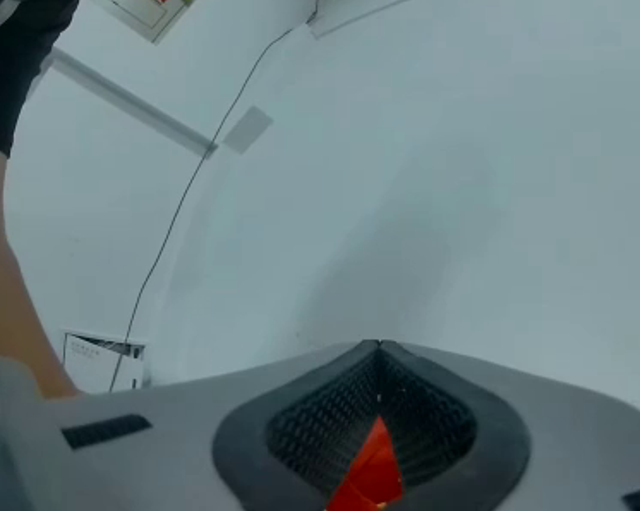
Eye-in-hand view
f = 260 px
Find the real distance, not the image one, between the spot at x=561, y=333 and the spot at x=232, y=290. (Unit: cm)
81 centimeters
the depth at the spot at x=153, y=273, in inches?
37 inches
